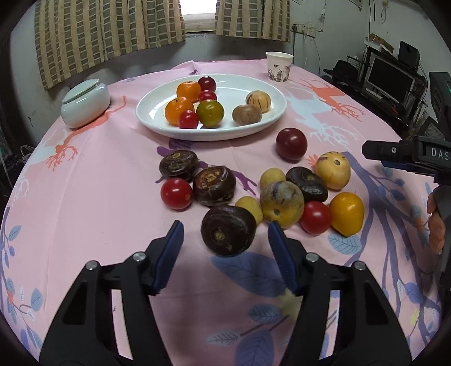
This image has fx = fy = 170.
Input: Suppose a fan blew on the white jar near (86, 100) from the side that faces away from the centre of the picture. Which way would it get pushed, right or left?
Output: Right.
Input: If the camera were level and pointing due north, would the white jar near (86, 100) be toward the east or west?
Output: West.
